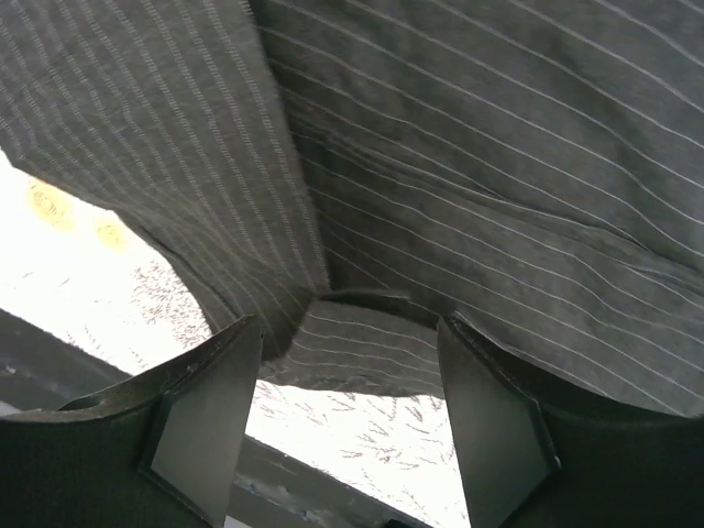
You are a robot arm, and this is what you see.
Along the tool axis, the pinstriped cloth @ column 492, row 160 sits beyond the tool tip by 3 inches.
Relative to my fingers, the pinstriped cloth is on my right.
